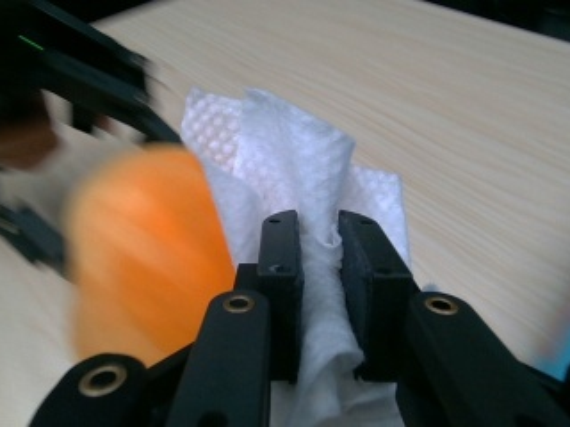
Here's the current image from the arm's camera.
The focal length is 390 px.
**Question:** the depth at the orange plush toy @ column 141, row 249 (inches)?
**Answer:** 4.5 inches.

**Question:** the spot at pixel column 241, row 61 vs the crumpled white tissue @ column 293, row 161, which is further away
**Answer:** The spot at pixel column 241, row 61.

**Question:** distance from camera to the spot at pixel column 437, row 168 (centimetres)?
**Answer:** 28.9 centimetres.

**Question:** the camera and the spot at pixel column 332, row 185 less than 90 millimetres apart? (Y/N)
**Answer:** N.

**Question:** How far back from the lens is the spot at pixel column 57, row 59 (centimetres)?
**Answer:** 17.1 centimetres.

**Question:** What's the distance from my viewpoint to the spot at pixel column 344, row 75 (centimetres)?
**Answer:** 38.1 centimetres.

